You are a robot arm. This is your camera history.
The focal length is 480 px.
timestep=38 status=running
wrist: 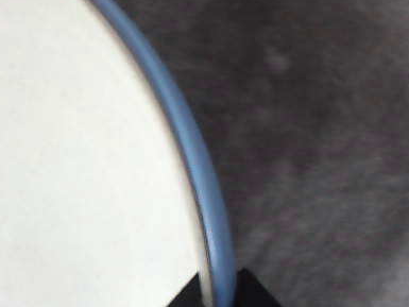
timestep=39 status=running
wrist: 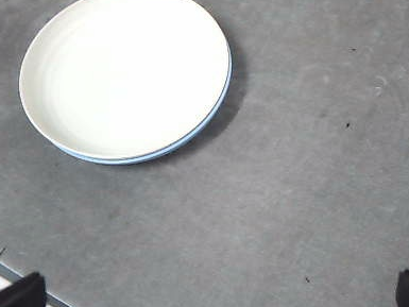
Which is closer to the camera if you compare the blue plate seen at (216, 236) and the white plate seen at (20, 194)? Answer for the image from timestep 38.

the blue plate

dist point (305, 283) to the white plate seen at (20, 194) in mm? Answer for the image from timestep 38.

roughly 109 mm

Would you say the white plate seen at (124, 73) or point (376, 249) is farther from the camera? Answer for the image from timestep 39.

the white plate seen at (124, 73)

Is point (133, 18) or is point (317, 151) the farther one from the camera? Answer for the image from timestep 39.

point (133, 18)

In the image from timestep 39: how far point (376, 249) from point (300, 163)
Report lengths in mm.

roughly 98 mm

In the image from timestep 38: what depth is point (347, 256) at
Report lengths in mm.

roughly 172 mm

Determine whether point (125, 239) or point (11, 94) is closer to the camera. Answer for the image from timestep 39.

point (125, 239)

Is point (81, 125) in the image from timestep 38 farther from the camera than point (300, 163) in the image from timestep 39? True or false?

false

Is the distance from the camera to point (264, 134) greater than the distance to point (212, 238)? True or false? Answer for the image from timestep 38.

true

